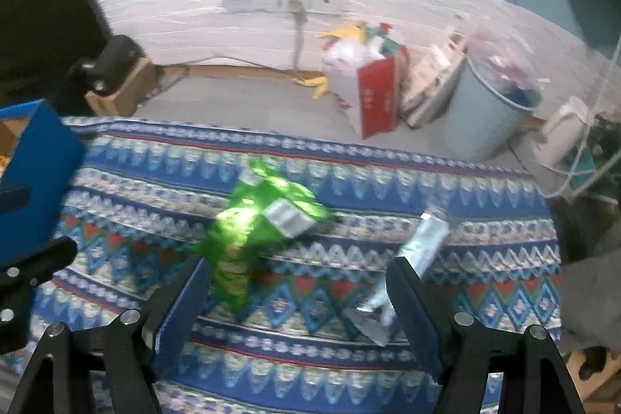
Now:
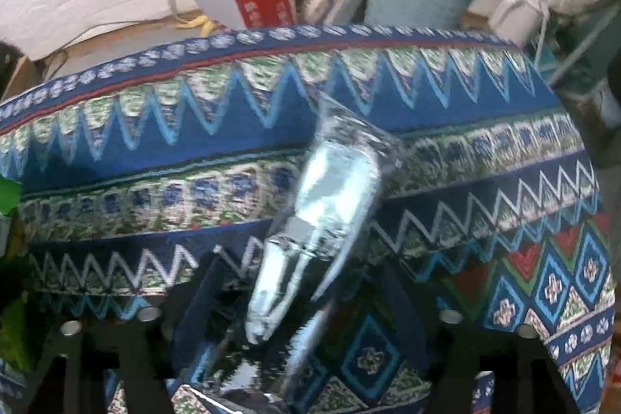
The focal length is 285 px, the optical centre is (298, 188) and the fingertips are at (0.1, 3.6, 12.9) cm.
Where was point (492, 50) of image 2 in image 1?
[514, 179]
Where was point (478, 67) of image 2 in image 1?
[503, 189]
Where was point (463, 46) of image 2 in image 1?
[499, 176]
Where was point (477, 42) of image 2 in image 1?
[507, 174]
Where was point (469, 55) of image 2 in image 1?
[500, 182]
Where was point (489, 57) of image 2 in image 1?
[511, 184]
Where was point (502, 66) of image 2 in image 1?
[518, 189]
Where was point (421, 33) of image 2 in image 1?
[479, 169]
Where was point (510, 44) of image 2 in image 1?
[528, 175]
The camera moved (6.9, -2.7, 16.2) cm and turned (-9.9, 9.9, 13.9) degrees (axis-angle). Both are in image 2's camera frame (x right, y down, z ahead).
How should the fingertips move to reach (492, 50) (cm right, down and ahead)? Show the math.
Match in image 1: (514, 179)
Lens distortion: too large to triangulate
Depth by eye ≈ 13.7 cm
Right of the camera ≈ 12.6 cm
Down from the camera ≈ -9.0 cm
From the fingertips = (right, down, depth) - fingertips = (12.6, -9.0, 13.7) - (0.1, 3.6, 12.9) = (12.5, -12.6, 0.8) cm
Between the fingers? no
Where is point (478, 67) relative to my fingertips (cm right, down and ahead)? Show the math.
Match in image 1: (503, 189)
Lens distortion: too large to triangulate
Depth by eye ≈ 13.4 cm
Right of the camera ≈ 10.8 cm
Down from the camera ≈ -7.2 cm
From the fingertips = (right, down, depth) - fingertips = (10.8, -7.2, 13.4) - (0.1, 3.6, 12.9) = (10.7, -10.8, 0.5) cm
Between the fingers? no
